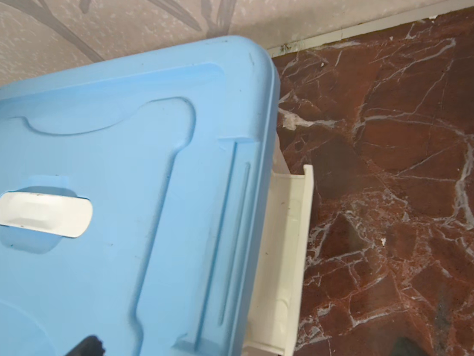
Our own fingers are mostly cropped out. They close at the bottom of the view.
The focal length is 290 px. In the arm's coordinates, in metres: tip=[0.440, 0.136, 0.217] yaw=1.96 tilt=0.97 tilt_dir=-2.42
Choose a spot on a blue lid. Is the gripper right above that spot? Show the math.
Blue lid: pixel (143, 133)
Where the gripper would land: (287, 341)
Error right in the picture ≈ -0.078 m
Error up in the picture ≈ 0.112 m
Picture right, in the arm's axes = (cos(yaw), sin(yaw)) = (cos(1.96), sin(1.96)) = (-0.379, 0.925)
Picture up, in the arm's axes = (-sin(yaw), cos(yaw)) = (-0.925, -0.379)
Move = error right * picture right + error up * picture up = -0.078 * (-0.379, 0.925) + 0.112 * (-0.925, -0.379) = (-0.074, -0.115) m
Target = tip + move = (0.440, 0.136) + (-0.074, -0.115) = (0.366, 0.021) m
Length of the move = sqrt((-0.074)^2 + (-0.115)^2) = 0.137 m
Lined up (within 0.02 m)? 0.137 >= 0.02, so no
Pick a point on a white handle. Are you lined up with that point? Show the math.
White handle: pixel (38, 212)
Where the gripper would land: (287, 341)
Error right in the picture ≈ -0.163 m
Error up in the picture ≈ 0.074 m
Picture right, in the arm's axes = (cos(yaw), sin(yaw)) = (cos(1.96), sin(1.96)) = (-0.379, 0.925)
Picture up, in the arm's axes = (-sin(yaw), cos(yaw)) = (-0.925, -0.379)
Move = error right * picture right + error up * picture up = -0.163 * (-0.379, 0.925) + 0.074 * (-0.925, -0.379) = (-0.007, -0.179) m
Target = tip + move = (0.440, 0.136) + (-0.007, -0.179) = (0.433, -0.043) m
Length of the move = sqrt((-0.007)^2 + (-0.179)^2) = 0.179 m
Lined up (within 0.02 m)? 0.179 >= 0.02, so no
